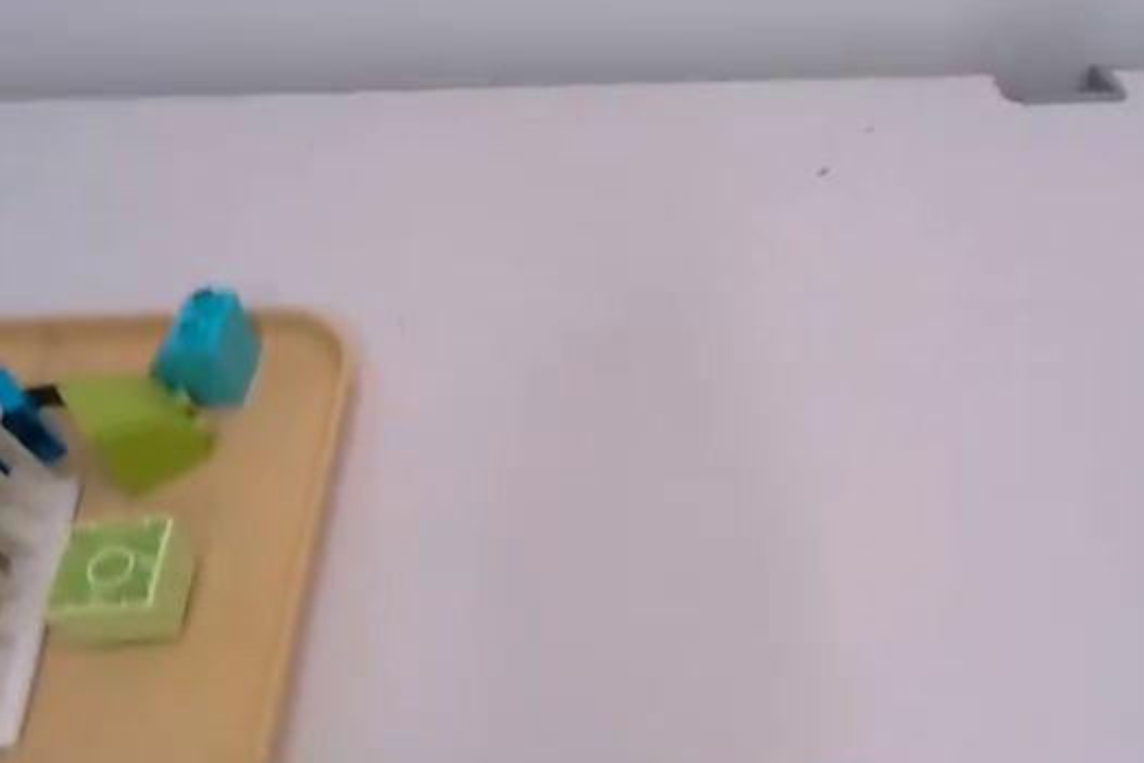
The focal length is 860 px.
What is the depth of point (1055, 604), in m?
0.271
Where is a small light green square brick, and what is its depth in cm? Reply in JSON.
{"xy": [123, 579], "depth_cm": 24.7}
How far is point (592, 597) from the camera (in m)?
0.274
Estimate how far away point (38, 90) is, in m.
0.470
